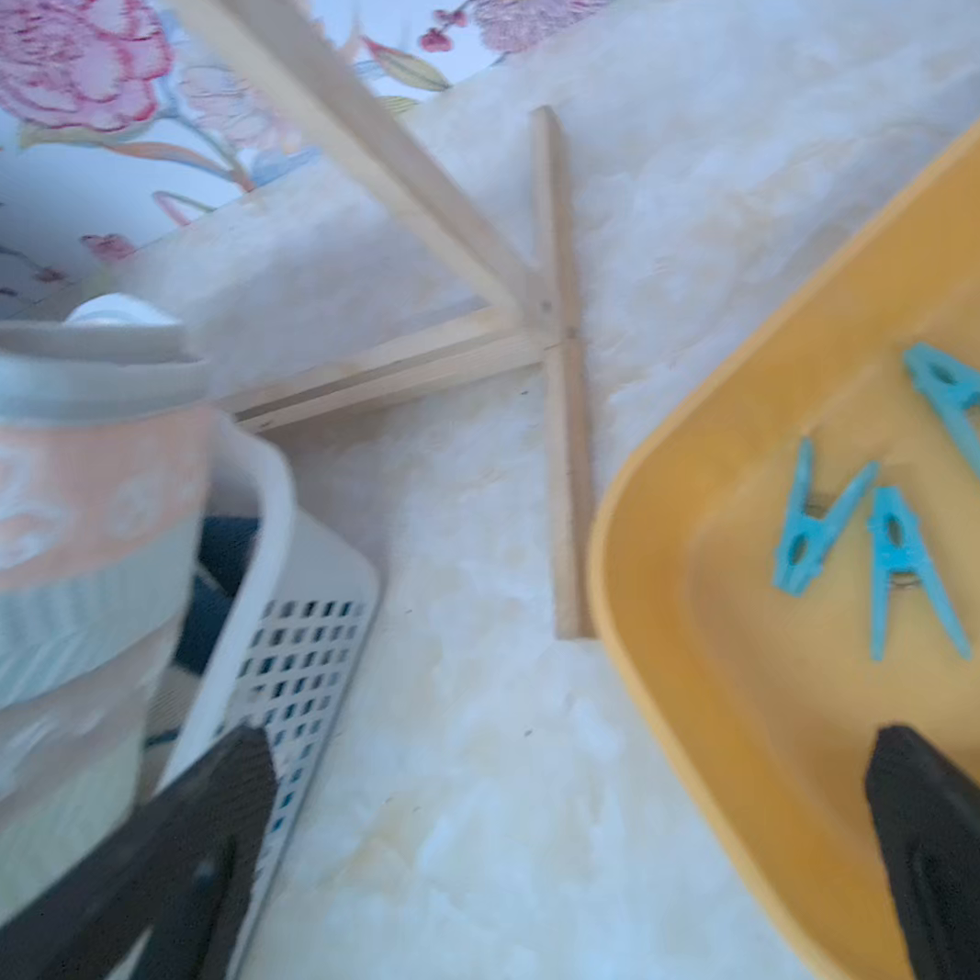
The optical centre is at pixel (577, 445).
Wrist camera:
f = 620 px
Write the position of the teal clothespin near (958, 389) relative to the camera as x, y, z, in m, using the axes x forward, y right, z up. 0.220, 0.140, 0.011
